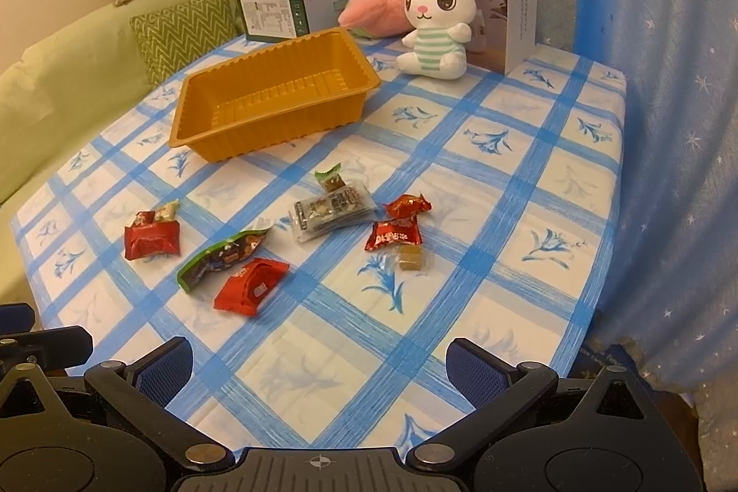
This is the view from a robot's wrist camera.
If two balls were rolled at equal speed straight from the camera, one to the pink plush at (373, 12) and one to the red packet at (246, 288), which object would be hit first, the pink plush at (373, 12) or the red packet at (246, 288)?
the red packet
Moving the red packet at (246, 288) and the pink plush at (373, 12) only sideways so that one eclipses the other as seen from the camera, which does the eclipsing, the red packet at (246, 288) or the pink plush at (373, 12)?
the red packet
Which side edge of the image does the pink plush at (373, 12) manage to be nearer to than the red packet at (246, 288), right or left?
right
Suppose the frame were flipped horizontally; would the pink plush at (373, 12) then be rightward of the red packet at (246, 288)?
no
